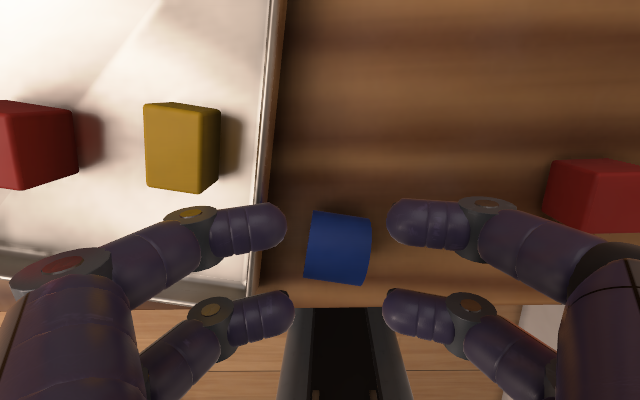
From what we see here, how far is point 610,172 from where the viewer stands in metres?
0.132

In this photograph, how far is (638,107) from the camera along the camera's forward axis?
0.491ft

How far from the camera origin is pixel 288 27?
0.142 meters

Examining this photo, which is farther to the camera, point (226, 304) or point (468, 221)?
point (226, 304)

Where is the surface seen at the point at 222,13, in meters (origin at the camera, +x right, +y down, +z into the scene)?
(-0.045, -0.085, 0.138)

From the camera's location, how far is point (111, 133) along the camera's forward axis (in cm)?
15.7

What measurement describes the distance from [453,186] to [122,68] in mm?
180

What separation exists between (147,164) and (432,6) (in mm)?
148

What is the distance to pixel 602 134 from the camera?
15.4 cm

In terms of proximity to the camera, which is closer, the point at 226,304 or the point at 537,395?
the point at 537,395

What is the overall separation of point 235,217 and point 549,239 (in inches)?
3.98

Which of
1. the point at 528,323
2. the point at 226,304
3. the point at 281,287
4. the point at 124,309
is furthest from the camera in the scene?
the point at 528,323

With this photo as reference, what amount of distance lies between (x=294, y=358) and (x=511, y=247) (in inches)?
22.03

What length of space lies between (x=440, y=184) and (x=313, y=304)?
10.8cm

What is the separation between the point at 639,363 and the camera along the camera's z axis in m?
0.044

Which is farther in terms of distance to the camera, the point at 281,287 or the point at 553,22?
the point at 281,287

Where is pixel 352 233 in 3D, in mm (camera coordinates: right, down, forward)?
(16, 16, 146)

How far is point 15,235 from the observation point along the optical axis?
180mm

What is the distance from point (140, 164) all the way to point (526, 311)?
136.0 cm

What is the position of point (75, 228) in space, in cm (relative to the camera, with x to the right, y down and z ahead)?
(-14.4, 1.7, 17.7)

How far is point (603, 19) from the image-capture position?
0.137m

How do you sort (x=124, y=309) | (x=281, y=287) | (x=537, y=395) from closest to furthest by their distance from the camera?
1. (x=124, y=309)
2. (x=537, y=395)
3. (x=281, y=287)

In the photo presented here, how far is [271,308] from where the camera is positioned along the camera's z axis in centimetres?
13.1
